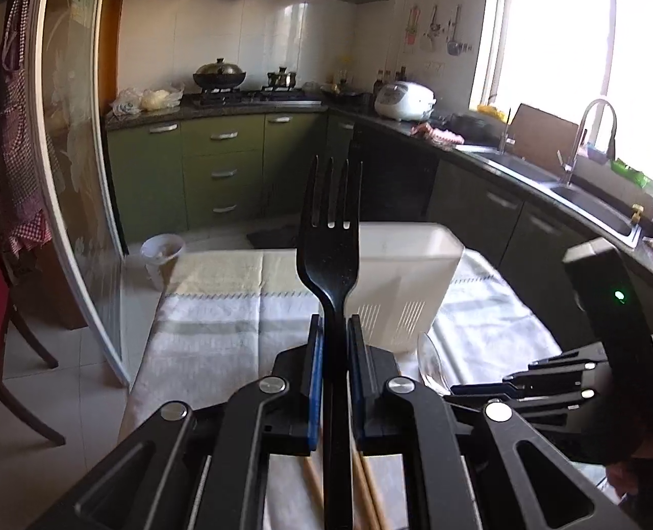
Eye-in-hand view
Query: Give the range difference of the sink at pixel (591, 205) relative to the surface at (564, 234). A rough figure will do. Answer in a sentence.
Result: The camera's distance to the sink at pixel (591, 205) is greater than its distance to the surface at (564, 234) by 165 mm.
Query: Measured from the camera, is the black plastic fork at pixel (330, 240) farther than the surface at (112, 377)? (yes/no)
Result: no
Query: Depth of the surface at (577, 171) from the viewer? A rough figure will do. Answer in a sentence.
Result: From the viewpoint of this photo, the surface at (577, 171) is 1046 mm away.
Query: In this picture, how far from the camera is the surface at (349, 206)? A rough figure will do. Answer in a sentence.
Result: The surface at (349, 206) lies at roughly 134 mm from the camera.
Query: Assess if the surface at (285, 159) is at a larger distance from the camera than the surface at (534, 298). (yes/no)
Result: yes
